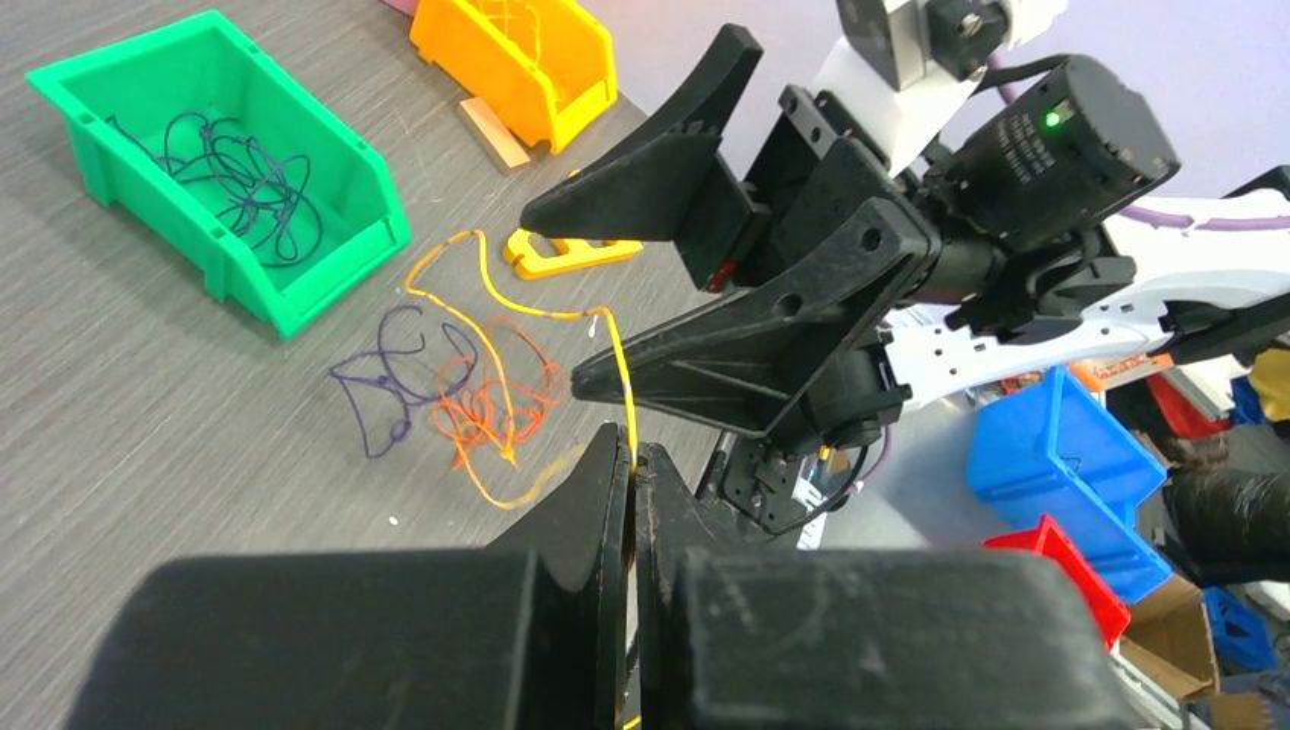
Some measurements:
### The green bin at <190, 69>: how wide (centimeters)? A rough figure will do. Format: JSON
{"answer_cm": 13}

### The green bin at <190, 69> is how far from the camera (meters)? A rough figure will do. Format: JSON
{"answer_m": 0.43}

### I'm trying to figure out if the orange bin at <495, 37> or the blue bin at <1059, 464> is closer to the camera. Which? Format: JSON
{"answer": "orange bin"}

